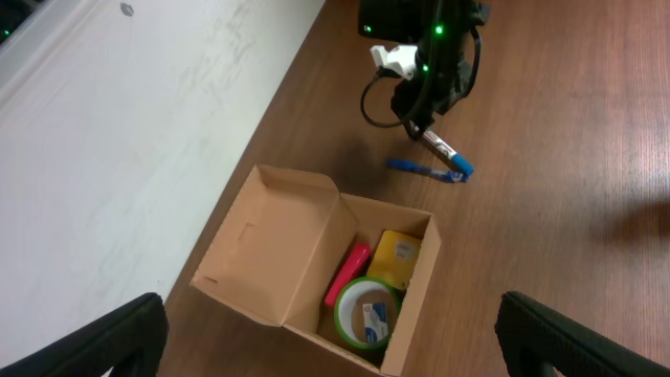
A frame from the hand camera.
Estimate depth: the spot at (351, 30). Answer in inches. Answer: 32.6 in
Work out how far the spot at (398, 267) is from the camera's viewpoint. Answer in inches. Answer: 19.0 in
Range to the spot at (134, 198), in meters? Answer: 0.558 m
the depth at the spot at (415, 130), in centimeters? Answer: 52.3 cm
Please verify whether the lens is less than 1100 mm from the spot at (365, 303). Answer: Yes
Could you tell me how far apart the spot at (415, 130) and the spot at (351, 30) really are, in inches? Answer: 17.1 in
